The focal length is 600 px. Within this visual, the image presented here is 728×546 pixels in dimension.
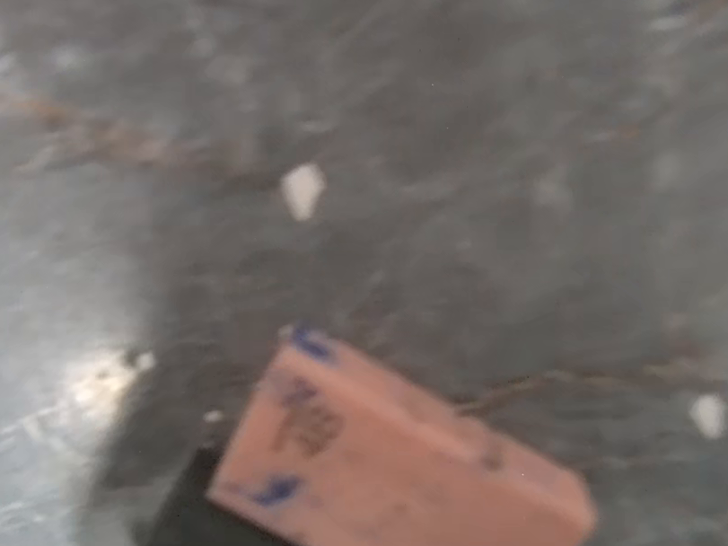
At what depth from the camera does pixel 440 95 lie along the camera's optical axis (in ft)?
0.230

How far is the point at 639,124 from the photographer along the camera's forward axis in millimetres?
70

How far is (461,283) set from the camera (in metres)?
0.078

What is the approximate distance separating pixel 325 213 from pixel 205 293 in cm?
1.9

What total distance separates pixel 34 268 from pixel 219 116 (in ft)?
0.109

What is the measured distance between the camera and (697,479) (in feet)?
0.281

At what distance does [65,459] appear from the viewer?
0.090 metres

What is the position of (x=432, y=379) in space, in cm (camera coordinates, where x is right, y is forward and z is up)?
(0.9, 8.3, -1.4)

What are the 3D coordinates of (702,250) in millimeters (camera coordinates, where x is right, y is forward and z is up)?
(40, 75, 2)

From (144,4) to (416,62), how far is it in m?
0.031

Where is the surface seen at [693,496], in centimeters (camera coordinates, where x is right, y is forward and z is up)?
(4.6, 8.7, -2.9)

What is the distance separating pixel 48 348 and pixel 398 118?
5.7 centimetres

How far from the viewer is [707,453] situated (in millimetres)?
84

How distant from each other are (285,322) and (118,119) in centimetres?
3.1

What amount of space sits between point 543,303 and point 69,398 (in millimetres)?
68

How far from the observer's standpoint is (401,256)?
77 millimetres

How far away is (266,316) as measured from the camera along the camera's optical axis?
80 mm

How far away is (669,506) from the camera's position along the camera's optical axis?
3.44 inches
